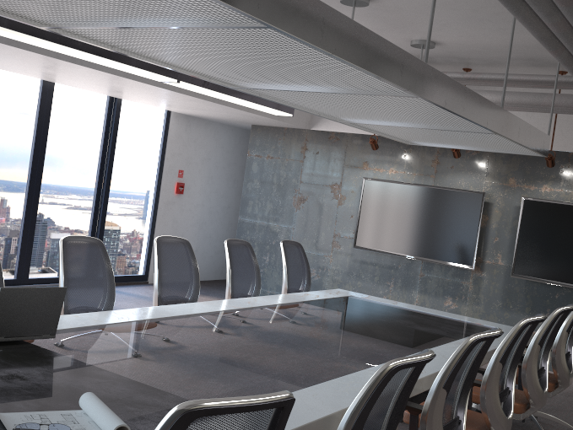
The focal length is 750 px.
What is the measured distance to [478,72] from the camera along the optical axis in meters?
9.00

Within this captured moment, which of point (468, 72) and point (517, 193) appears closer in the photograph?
point (468, 72)

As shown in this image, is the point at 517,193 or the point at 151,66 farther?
the point at 517,193

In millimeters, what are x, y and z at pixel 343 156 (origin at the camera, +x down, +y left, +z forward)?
(-809, -773, 10346)

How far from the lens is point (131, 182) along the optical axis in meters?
10.3

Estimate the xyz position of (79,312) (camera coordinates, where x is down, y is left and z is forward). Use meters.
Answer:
(0.64, 1.36, 4.87)

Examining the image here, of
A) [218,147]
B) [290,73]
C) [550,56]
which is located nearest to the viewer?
[290,73]

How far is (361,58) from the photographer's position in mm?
3549

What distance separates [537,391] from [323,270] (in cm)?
541

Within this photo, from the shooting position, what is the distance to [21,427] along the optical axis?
8.11 feet

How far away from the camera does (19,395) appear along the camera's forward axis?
285 centimetres

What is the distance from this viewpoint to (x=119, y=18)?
318 cm

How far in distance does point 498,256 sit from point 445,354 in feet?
14.9

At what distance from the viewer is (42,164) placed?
8.99m

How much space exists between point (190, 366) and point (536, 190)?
21.2 feet

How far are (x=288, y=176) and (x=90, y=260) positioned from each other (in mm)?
6003

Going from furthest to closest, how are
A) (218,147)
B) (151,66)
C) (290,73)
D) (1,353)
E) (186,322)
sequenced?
1. (218,147)
2. (151,66)
3. (186,322)
4. (290,73)
5. (1,353)

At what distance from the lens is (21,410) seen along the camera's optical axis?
2.70m

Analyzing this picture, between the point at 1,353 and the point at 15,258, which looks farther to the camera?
the point at 15,258

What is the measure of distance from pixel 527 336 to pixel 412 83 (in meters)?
1.69

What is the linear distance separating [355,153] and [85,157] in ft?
11.9

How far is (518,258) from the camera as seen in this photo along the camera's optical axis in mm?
9009

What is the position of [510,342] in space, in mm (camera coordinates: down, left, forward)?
(703, -1233, 4249)
